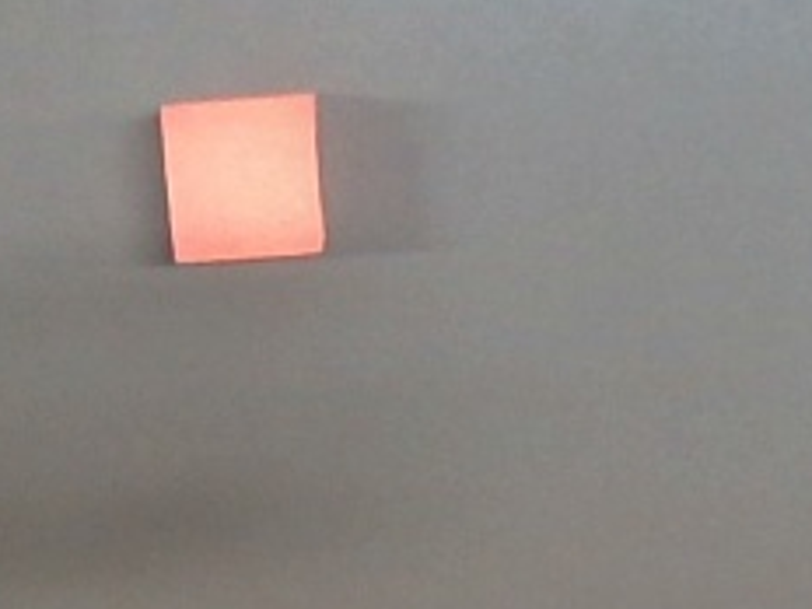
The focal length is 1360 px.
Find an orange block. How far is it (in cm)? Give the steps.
Pixel: (243, 155)
Endpoints: (237, 98), (249, 255)
Apparent span = √((249 − 237)² + (255 − 98)²) = 157 px
Physical span ≈ 6.2 cm
Depth = focal length × physical span / apparent span = 1360 × 6.2 / 157 = 53.7 cm
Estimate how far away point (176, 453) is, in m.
0.630
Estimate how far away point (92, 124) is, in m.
0.592
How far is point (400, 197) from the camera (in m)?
0.597
